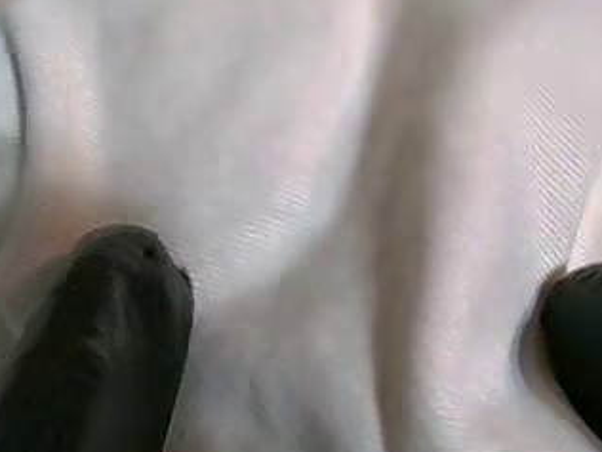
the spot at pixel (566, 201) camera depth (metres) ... 0.10
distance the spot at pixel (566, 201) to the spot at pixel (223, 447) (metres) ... 0.05
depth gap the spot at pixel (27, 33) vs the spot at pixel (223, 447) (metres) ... 0.03
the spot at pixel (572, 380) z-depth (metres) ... 0.09
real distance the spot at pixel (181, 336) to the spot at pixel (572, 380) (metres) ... 0.05
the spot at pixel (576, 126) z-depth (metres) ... 0.10
